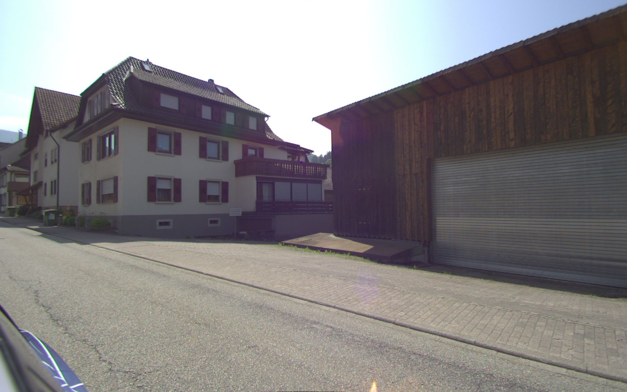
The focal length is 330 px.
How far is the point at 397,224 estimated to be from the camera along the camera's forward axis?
48.3 feet

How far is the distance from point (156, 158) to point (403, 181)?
1496 centimetres

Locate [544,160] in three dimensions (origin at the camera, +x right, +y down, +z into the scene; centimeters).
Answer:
(768, -107, 1059)

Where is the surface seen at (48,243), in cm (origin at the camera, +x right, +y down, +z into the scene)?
(-1062, 192, 1331)

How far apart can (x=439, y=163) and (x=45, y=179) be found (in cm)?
3704

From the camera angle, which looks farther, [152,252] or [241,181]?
[241,181]

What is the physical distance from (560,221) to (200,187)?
19641 mm

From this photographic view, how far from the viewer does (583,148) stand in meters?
9.84

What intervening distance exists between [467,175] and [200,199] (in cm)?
1676

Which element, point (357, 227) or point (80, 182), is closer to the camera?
point (357, 227)

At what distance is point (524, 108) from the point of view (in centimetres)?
1074

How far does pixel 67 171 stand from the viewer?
2903 cm

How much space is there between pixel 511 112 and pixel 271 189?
16969mm

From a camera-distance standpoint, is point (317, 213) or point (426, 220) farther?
point (317, 213)

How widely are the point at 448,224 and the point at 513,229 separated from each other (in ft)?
7.70

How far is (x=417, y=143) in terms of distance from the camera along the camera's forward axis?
13931 millimetres

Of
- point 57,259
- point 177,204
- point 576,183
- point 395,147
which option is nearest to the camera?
point 57,259

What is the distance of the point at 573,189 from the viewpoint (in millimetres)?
9998

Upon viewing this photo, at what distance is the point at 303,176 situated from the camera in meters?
26.0

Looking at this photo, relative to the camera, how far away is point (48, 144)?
3198cm

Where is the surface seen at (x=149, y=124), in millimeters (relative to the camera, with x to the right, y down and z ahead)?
(-9786, -4226, 20064)

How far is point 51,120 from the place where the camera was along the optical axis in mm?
28495

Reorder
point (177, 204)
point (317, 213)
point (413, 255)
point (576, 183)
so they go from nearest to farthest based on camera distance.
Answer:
point (576, 183)
point (413, 255)
point (177, 204)
point (317, 213)
